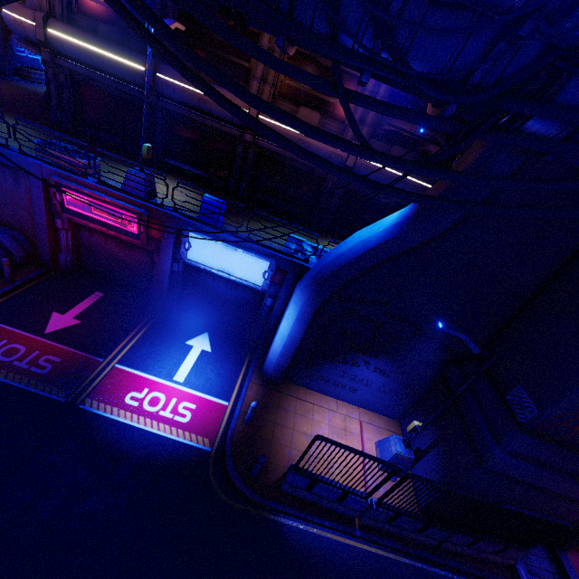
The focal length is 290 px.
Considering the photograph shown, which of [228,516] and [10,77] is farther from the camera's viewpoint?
[10,77]

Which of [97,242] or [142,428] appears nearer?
[142,428]

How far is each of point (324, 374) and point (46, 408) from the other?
30.5 ft

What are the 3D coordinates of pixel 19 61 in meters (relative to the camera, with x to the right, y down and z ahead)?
(-20.06, -16.96, 21.50)

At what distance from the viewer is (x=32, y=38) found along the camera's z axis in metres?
13.4

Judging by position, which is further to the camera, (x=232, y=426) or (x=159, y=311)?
(x=159, y=311)

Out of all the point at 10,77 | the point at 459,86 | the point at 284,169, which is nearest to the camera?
the point at 459,86

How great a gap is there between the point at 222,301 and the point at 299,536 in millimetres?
9223

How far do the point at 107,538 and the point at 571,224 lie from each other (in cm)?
1431

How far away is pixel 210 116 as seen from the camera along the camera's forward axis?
1423cm

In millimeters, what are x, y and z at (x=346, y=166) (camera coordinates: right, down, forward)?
(2756, -5974, 14109)

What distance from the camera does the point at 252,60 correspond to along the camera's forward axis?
13484 mm

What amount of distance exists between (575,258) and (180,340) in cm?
1383

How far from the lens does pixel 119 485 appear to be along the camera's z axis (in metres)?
7.80

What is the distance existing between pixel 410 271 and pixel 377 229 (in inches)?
68.3

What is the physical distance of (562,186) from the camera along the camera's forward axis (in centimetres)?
453

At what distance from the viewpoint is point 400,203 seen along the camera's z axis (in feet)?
51.5

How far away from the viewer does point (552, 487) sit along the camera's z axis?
7.77m

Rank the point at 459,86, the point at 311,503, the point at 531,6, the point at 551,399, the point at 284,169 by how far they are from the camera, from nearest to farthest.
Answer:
the point at 531,6 → the point at 459,86 → the point at 551,399 → the point at 311,503 → the point at 284,169

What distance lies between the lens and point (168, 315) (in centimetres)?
1345

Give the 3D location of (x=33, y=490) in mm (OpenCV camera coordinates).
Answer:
(-6326, 4965, 7141)

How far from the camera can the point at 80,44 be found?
43.0ft

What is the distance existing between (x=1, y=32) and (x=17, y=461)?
27844mm
